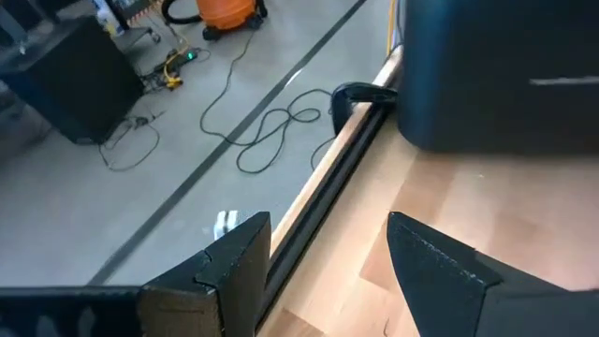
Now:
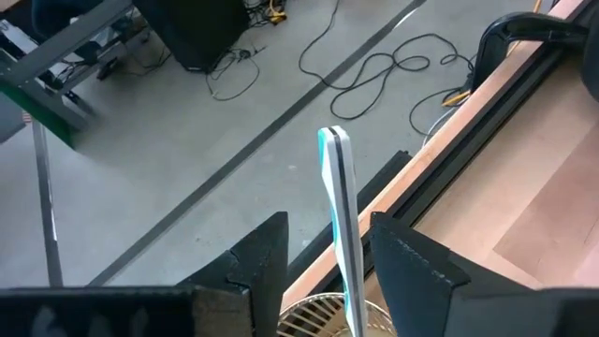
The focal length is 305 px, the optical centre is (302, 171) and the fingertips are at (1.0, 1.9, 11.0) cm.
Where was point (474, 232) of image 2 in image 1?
[343, 263]
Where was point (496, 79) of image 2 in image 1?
[344, 133]
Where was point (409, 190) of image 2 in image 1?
[289, 232]
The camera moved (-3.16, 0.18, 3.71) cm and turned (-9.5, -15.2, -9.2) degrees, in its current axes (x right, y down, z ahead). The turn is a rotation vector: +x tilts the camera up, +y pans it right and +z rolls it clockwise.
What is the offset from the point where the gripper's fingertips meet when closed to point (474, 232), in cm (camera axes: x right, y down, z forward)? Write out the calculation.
In image 1: (343, 263)
Lens distortion: small
Corrected for the turn = (343, 263) rotated by (9.5, 15.2, 9.2) degrees = (415, 226)
Disparity in x = 415 − 474 = -59 px
Pixels from centre = 415 − 302 = 113 px
Depth = (focal length × move right − pixels from centre × move ahead) / disparity = (305 × (-3.16) − 113 × 3.71) / (-59) = (-963.8 − 419.23) / (-59) = -1383.03 / (-59) = 23.4 cm
Right of the camera = (x − centre x) × depth / focal length = (474 − 302) × 23.4 / 305 = 13.2 cm
Down from the camera = (y − centre y) × depth / focal length = (232 − 171) × 23.4 / 305 = 4.7 cm
Offset = (right, down, depth) − fingertips = (13.2, 4.7, 23.4) − (1.0, 1.9, 11.0) = (12.2, 2.8, 12.4) cm
Between the fingers? no
